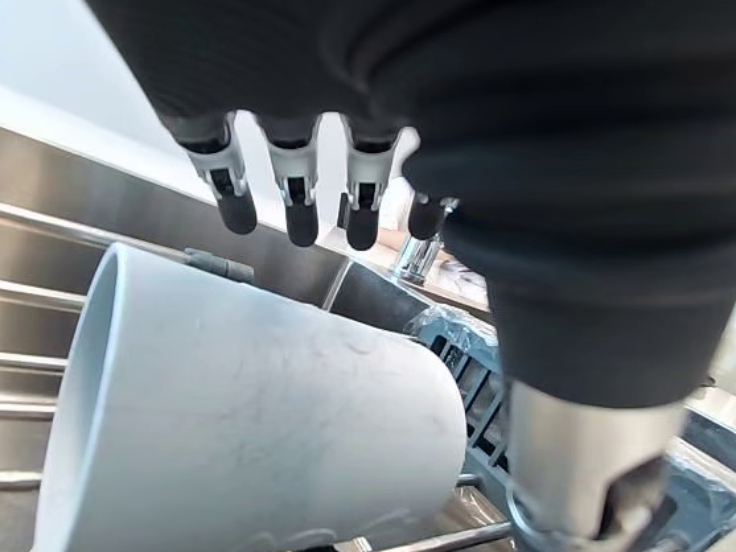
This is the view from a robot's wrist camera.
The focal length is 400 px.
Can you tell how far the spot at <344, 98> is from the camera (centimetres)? 7.6 cm
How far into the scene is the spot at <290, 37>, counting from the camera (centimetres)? 6.3 cm
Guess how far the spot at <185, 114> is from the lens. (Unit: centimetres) 9.2 cm
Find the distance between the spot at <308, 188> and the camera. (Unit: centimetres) 16.9 cm
